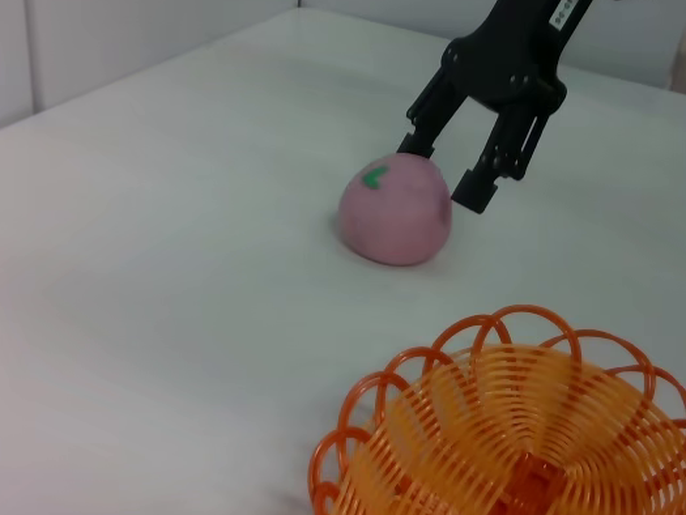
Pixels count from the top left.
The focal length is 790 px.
Guess how far point (408, 43) is from the lens.
a: 141.7 cm
b: 76.7 cm
Answer: b
ok so point (583, 148) and point (250, 506), which one is further away from the camera in this shot
a: point (250, 506)
b: point (583, 148)
Answer: b
Let me know the depth of the pale wall panel near (149, 13).
a: 60.5 cm
b: 162.9 cm
c: 36.9 cm
d: 99.3 cm
Answer: a
distance from camera to point (382, 8)?
a: 51.5 cm
b: 21.8 cm
c: 33.5 cm
d: 79.1 cm
Answer: d
How far back from the lens is point (571, 493)?
a: 14.8 cm
b: 7.5 cm
c: 29.1 cm
d: 57.2 cm
Answer: c
Q: distance between point (348, 387) and the pale wall panel near (149, 13)?
a: 79.4 cm
b: 38.6 cm
c: 55.4 cm
Answer: b
Point (348, 387) vs point (259, 137), which is nearer the lens?
a: point (348, 387)
b: point (259, 137)
Answer: a
